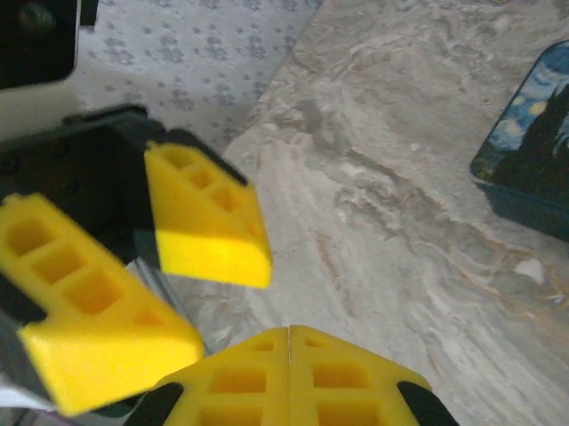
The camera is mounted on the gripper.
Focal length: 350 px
From where this photo was taken, how far away is the surface at 549,108? Use inches. about 10 inches
Looking at this photo, would you say the surface at 273,367 is nearer to the camera than the surface at 465,264? yes
As seen in the photo, which lies farther from the camera: the surface at 347,186 or the surface at 229,106? the surface at 229,106
What is the depth value of the surface at 432,327? Use inches. about 12 inches
please estimate depth for the surface at 524,70
Use inches. about 14 inches
